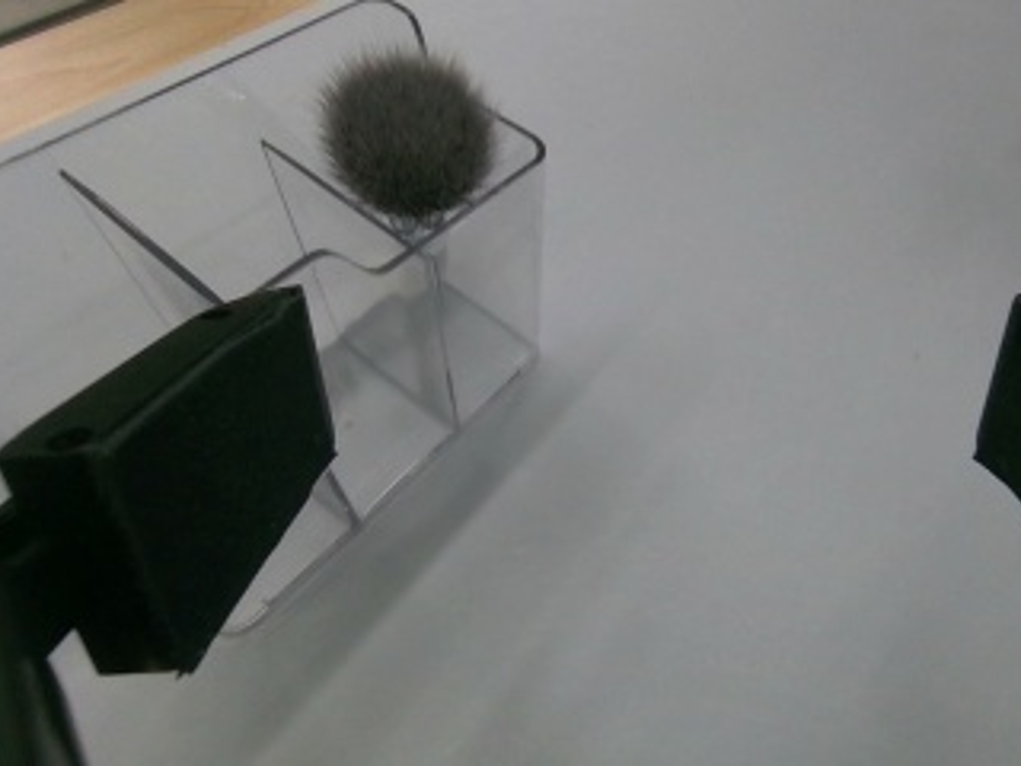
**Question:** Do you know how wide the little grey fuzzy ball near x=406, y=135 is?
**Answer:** 2.5 cm

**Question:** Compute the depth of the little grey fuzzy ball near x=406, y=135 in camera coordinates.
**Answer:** 10.6 cm

